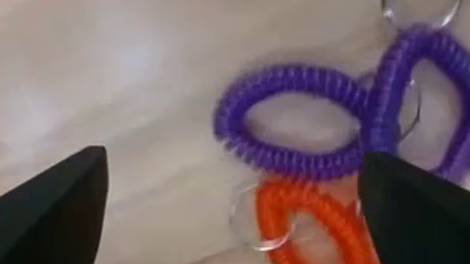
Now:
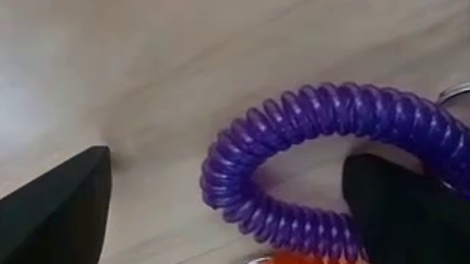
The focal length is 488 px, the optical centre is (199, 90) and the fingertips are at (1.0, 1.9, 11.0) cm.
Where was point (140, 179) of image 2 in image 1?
[176, 122]
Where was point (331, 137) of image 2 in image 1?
[290, 91]
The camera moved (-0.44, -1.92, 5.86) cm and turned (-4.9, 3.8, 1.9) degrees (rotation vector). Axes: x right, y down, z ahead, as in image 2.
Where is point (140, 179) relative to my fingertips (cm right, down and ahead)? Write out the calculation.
In image 1: (176, 122)
Lens distortion: small
With the camera's turn undone = (176, 122) rotated by (4.9, -3.8, -1.9) degrees = (144, 82)
Shift in y = 82 - 179 = -97 px
Pixels from centre = 82 - 90 = -8 px
Depth = (focal length * move down - pixels from centre * move ahead) / shift = (488 * (-1.92) - (-8) * 5.86) / (-97) = (-936.96 - (-46.88)) / (-97) = -890.08 / (-97) = 9.2 cm
Right of the camera = (x - centre x) * depth / focal length = (140 - 199) * 9.2 / 488 = -1.1 cm
Down from the camera = (y - centre y) * depth / focal length = (179 - 90) * 9.2 / 488 = 1.7 cm
Offset = (right, down, depth) - fingertips = (-1.1, 1.7, 9.2) - (1.0, 1.9, 11.0) = (-2.1, -0.2, -1.8) cm
Would closing now pinch that exact spot? maybe
